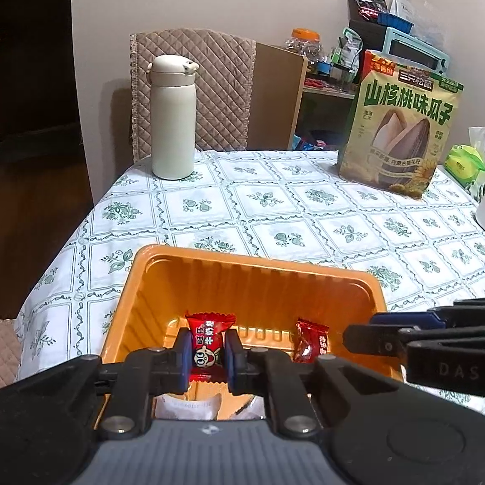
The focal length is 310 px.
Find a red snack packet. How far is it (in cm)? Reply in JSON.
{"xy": [207, 326], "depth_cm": 14.2}
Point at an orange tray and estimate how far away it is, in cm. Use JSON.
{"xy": [267, 293], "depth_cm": 26.4}
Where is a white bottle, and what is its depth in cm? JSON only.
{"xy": [172, 75], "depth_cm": 35.4}
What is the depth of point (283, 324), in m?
0.279
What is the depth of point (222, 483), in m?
0.044
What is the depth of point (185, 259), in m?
0.254
